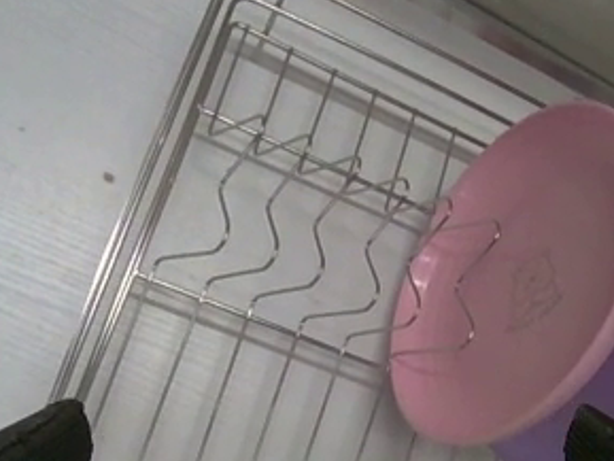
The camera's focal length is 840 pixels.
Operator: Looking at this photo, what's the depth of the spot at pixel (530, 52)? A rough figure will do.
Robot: About 62 cm.
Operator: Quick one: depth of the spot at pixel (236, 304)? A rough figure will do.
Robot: About 51 cm.
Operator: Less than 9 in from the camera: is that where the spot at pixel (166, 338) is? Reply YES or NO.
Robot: NO.
